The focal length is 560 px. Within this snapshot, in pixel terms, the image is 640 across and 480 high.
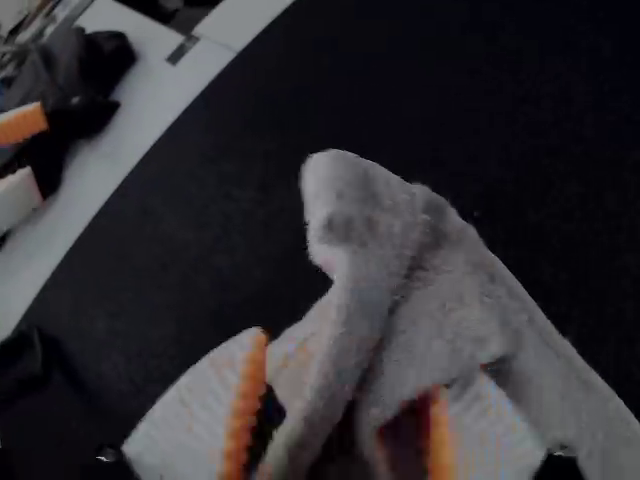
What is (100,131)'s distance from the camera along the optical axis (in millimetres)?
658

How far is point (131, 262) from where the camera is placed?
1.349 feet

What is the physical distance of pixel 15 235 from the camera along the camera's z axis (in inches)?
27.09

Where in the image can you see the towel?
(449, 301)

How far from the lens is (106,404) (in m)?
0.349

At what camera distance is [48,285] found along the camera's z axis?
19.37 inches

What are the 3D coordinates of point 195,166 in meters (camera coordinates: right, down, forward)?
(-0.104, -0.066, 0.421)

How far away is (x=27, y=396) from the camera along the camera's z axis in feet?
1.372

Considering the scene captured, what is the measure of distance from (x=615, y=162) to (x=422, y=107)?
0.126 metres

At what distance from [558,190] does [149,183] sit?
342mm

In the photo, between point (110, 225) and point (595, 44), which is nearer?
point (595, 44)

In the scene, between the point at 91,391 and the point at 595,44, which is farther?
the point at 91,391

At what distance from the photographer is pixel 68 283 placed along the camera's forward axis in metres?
0.465

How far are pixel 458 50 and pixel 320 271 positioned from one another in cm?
16.4

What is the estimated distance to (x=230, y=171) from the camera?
0.390m

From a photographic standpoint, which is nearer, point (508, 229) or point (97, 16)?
point (508, 229)

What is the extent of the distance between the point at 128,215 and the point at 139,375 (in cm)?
16.4

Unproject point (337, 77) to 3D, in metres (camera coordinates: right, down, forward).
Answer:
(0.007, -0.121, 0.373)
